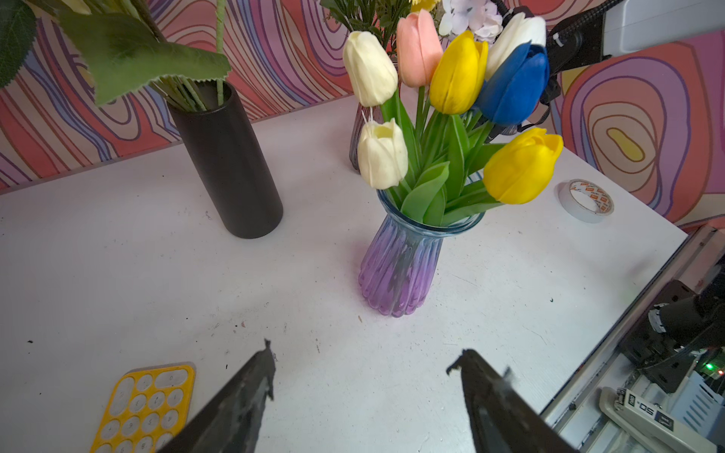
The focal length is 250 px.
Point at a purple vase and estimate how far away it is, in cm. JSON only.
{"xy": [400, 270], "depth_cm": 28.8}
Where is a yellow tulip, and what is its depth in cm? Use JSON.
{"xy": [521, 166], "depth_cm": 14.0}
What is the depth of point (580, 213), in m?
0.50
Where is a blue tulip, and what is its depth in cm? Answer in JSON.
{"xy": [514, 87], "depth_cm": 14.7}
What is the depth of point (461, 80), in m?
0.16
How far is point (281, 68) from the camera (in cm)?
58.1
